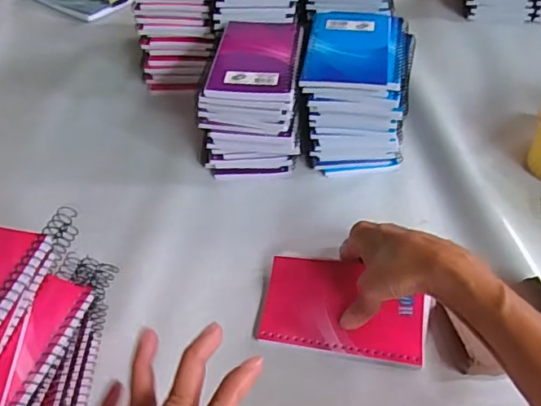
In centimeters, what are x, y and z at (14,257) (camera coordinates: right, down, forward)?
(-16.1, 3.4, 32.9)

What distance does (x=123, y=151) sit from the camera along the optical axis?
0.594 m

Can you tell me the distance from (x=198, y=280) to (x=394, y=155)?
0.248 metres

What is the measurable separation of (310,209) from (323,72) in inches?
5.36

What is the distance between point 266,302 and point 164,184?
0.614 feet

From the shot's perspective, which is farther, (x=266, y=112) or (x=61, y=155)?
(x=61, y=155)

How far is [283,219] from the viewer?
527 mm

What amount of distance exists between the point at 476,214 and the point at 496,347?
0.223 m

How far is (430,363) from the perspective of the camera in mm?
407

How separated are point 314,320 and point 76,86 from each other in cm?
46.7

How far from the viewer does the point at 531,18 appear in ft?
2.591

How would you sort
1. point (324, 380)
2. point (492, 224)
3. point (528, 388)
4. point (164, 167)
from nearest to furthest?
point (528, 388) → point (324, 380) → point (492, 224) → point (164, 167)

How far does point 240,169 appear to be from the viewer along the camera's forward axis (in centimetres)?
56.6

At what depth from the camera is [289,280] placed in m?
0.452

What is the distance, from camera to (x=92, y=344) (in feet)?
1.372

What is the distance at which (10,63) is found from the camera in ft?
2.404

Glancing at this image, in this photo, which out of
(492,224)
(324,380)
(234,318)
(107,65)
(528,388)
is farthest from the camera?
(107,65)

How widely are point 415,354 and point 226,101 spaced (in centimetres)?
28.1

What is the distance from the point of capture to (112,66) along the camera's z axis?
726 millimetres

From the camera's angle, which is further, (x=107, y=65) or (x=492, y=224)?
(x=107, y=65)

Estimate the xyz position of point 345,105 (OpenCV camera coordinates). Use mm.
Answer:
(74, -96, 516)

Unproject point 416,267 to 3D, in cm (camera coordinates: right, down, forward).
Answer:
(9.5, 4.2, 34.1)

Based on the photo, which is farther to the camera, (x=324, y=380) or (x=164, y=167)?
(x=164, y=167)
